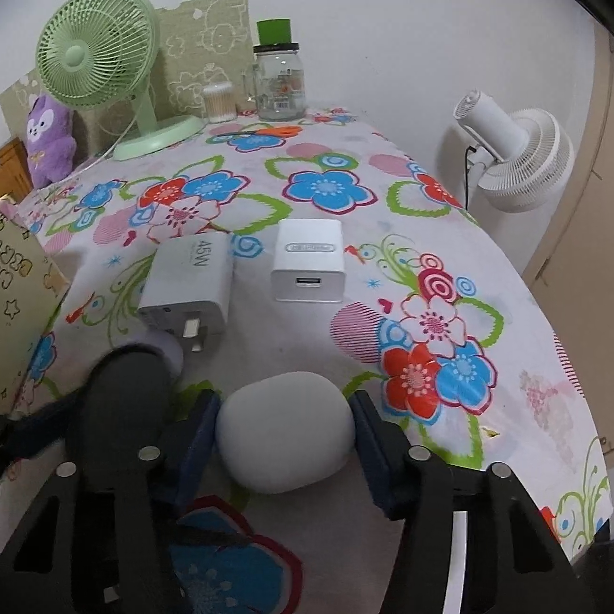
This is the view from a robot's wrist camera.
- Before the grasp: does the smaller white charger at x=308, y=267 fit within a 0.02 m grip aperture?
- Nope.
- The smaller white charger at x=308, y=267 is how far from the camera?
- The depth is 14.3 cm.
